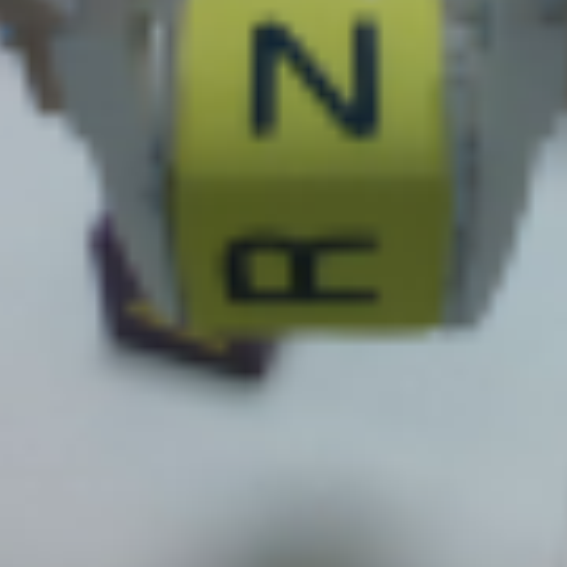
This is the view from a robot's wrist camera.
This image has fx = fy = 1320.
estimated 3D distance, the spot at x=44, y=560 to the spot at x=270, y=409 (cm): 5.4
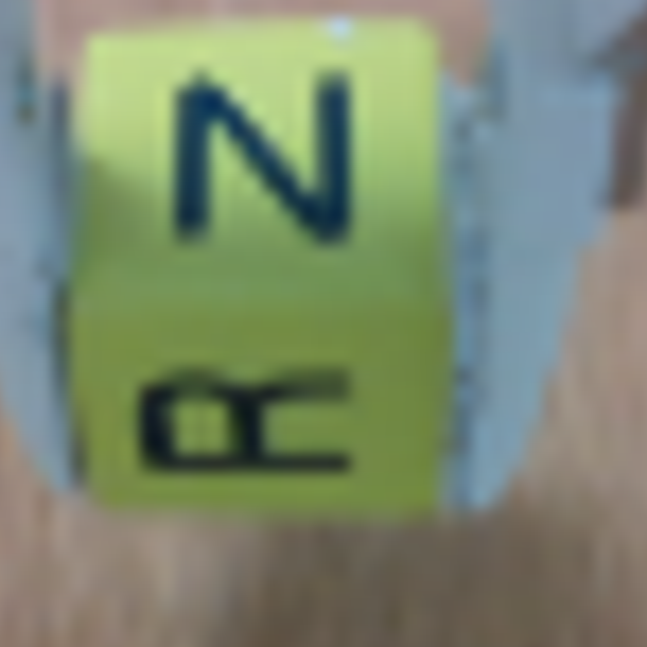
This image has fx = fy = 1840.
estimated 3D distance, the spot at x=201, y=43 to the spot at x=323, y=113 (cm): 1.5
